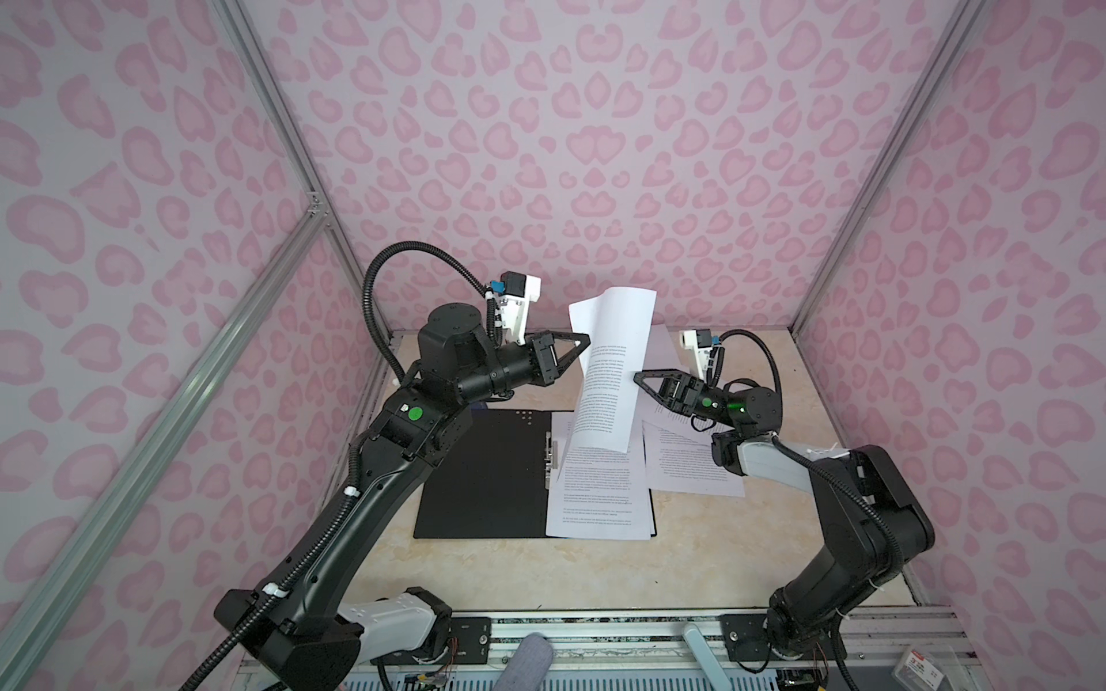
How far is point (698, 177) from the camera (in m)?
0.938
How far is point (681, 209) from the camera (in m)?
0.991
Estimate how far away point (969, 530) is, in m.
0.747
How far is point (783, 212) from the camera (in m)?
0.992
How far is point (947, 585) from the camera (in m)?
0.792
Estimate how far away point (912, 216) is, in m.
0.857
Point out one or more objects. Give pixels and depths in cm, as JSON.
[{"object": "grey foam roller handle", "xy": [530, 665], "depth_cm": 69.8}]
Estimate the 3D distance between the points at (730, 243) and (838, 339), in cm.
37.3
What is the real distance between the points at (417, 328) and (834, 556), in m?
1.123
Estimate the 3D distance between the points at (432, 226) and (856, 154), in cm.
93.0
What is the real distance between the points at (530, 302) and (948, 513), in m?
0.855
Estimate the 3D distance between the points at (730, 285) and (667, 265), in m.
0.191
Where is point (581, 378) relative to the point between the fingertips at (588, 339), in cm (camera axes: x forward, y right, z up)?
0.4, -1.0, -5.4
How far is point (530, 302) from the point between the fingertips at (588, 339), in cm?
10.5
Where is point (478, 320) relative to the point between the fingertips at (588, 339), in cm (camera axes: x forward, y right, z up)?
-14.1, -12.4, 1.1
